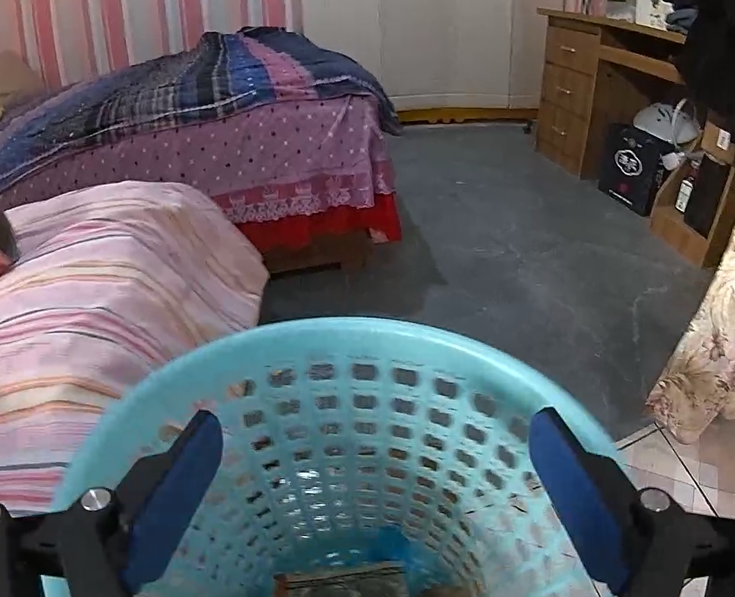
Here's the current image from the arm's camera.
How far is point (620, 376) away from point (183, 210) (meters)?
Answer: Estimated: 0.89 m.
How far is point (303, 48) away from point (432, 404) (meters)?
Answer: Estimated: 1.37 m.
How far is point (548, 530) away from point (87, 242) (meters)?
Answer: Estimated: 0.41 m.
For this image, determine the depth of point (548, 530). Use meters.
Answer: 0.19 m, roughly.
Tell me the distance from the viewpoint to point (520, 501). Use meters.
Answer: 0.21 m, roughly.
